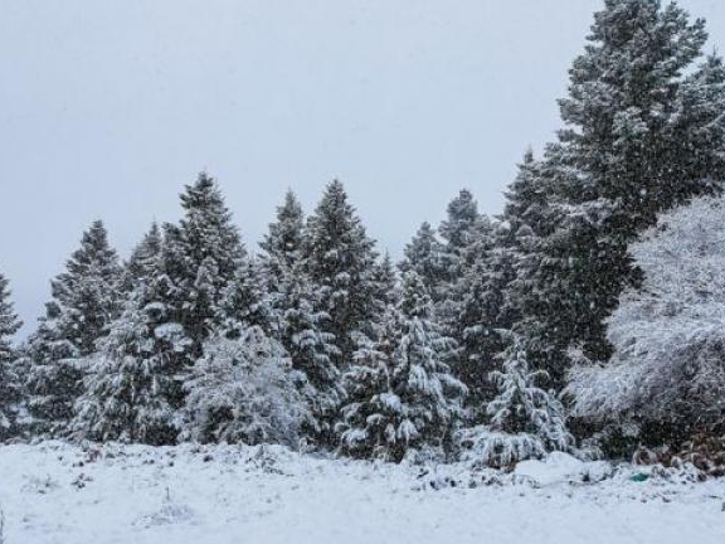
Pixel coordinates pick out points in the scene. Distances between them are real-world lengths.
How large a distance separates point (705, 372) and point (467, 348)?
15.0m

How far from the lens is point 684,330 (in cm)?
1280

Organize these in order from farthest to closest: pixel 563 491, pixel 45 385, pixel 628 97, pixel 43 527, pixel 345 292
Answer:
pixel 45 385 > pixel 345 292 > pixel 628 97 > pixel 563 491 > pixel 43 527

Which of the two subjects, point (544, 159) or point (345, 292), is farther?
point (345, 292)

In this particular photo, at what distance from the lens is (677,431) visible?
15605mm

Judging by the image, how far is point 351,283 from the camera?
26.4 m

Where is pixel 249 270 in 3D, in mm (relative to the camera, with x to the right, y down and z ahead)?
(-4585, -72, 23100)

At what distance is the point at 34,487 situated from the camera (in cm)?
1098

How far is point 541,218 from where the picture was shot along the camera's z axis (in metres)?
25.0

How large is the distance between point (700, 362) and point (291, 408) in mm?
12876

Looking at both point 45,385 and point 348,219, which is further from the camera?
point 45,385

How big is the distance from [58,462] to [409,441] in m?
9.88

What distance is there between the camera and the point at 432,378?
61.0 ft

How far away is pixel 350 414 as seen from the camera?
18.8 m

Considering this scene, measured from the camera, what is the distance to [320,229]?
86.7ft

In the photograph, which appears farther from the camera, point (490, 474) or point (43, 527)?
point (490, 474)

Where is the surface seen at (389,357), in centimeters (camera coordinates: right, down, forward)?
(89, 280, 1862)

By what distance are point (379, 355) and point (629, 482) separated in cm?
890

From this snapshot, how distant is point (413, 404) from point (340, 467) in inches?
178

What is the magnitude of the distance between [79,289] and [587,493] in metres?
30.1

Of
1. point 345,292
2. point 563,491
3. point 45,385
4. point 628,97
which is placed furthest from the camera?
point 45,385

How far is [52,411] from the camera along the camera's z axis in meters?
31.4

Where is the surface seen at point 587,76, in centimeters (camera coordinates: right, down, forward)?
(867, -754, 2173)
